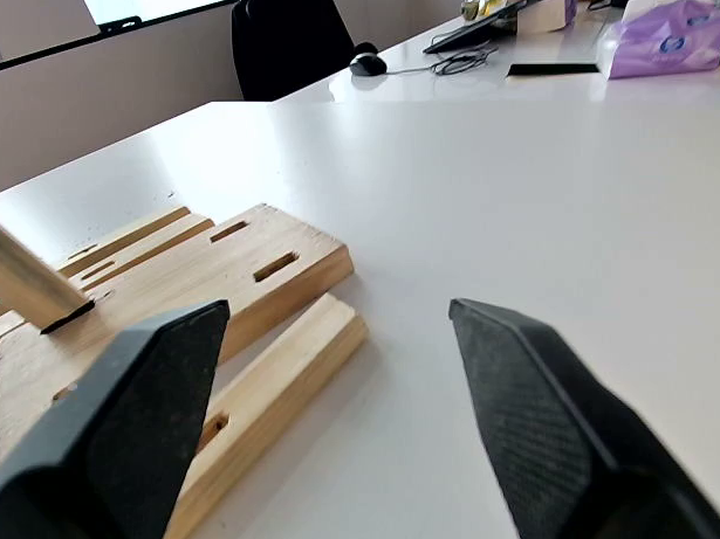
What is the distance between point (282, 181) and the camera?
44.4cm

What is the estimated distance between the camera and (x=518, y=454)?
0.226ft

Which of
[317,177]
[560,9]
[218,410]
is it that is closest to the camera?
[218,410]

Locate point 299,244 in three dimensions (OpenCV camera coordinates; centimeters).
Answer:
(-4.6, -1.8, 26.9)

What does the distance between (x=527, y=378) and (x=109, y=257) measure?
375 mm

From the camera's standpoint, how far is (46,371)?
0.701 ft

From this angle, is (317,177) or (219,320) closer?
(219,320)

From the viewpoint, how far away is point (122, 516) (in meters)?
0.057

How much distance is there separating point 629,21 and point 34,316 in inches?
27.92

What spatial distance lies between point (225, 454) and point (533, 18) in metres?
0.982

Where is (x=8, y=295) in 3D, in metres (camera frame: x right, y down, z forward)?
(-0.232, 0.017, 0.225)

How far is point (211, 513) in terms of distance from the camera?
15.2 cm

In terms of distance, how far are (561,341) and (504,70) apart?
0.697m

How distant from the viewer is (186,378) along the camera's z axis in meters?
0.078

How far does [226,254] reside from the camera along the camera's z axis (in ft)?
0.920

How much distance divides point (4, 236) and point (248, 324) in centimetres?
16.9

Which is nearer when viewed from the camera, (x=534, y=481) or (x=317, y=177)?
(x=534, y=481)

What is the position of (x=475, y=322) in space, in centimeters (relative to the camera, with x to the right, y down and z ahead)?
(2.9, 1.3, 8.8)

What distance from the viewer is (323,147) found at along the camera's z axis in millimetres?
513

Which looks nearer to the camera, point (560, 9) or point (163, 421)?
point (163, 421)

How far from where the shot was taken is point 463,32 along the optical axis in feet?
2.636

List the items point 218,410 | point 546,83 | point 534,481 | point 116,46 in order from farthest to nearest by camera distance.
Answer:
point 116,46, point 546,83, point 218,410, point 534,481

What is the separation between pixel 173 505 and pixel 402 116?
0.566 meters
